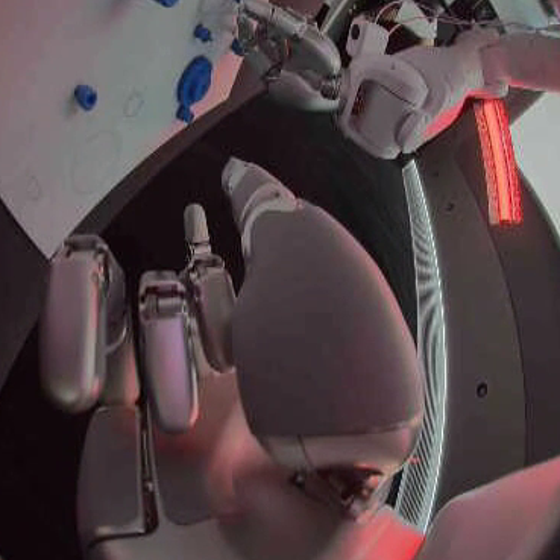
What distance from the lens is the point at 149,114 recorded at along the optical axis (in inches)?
6.66

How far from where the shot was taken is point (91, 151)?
0.118 m

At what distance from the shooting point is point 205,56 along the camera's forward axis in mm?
185

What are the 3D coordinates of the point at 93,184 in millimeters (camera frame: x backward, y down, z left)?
(-145, -76, 193)

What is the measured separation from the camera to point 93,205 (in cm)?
16.3

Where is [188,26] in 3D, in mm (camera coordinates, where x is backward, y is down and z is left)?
(-125, -202, 84)

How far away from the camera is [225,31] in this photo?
0.585 feet

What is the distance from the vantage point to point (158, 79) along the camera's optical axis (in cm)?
14.5

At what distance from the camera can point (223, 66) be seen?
0.795ft

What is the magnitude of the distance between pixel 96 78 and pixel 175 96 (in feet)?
0.436

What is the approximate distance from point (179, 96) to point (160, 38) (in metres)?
0.087

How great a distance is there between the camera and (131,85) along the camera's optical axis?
4.59 inches

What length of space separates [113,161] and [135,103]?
59mm

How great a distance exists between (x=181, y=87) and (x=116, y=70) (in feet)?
0.351

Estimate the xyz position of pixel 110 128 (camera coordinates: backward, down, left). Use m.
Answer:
(-0.125, -0.111, 0.156)

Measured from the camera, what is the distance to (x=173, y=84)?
0.172m

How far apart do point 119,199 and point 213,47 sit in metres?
0.220
